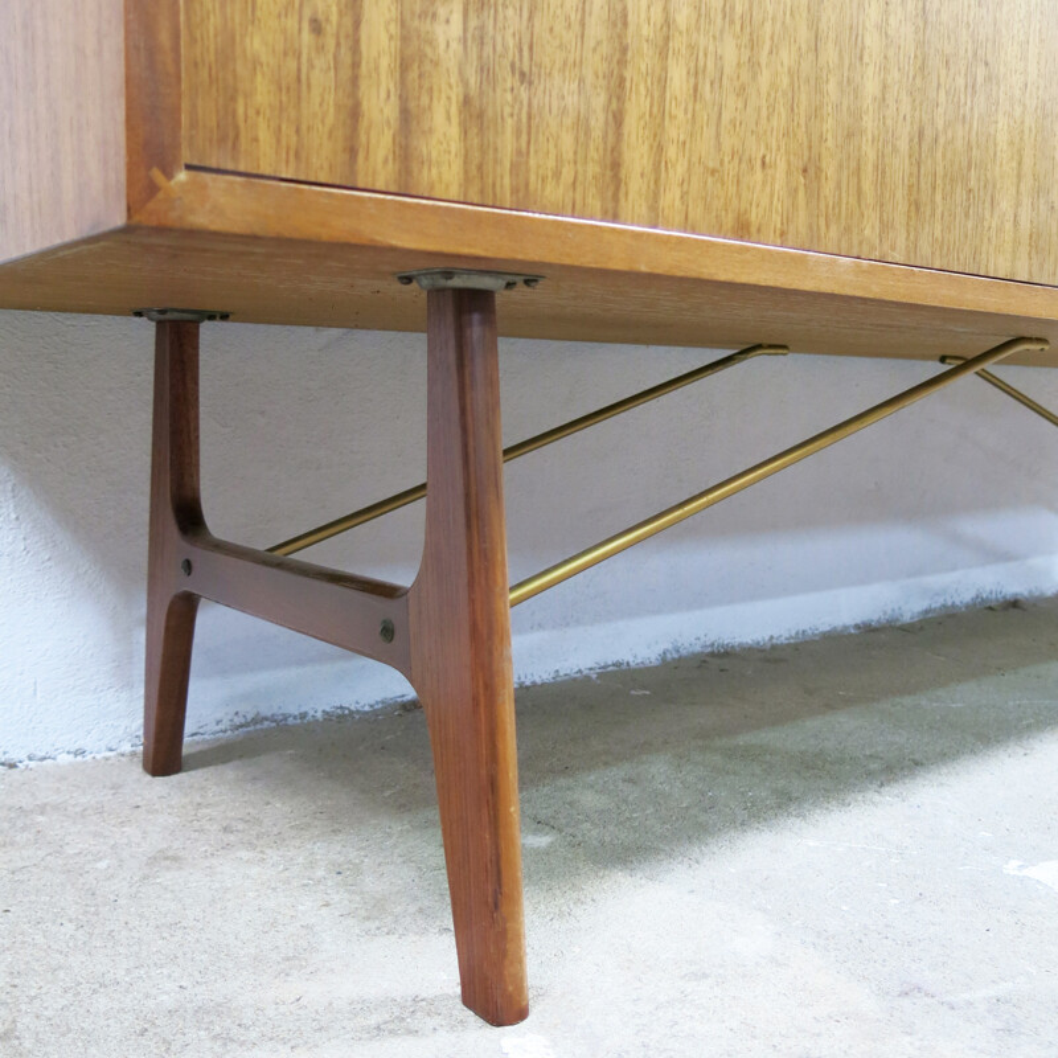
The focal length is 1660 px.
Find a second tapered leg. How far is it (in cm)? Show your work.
Location: (472, 655)
Endpoints: (451, 290), (488, 1020)
Span in the image = √((488 - 451)² + (1020 - 290)²) = 731 px
Real span ≈ 35.6 cm
Depth = focal length × real span / span in the image = 1660 × 35.6 / 731 = 80.8 cm
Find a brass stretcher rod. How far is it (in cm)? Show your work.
Location: (761, 472)
Endpoints: (511, 599), (1046, 341)
Span in the image = √((1046 - 511)² + (599 - 341)²) = 594 px
Real span ≈ 35.6 cm
Depth = focal length × real span / span in the image = 1660 × 35.6 / 594 = 99.5 cm
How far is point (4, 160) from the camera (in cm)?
74.5
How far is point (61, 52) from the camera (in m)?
0.693
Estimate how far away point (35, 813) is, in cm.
106.5
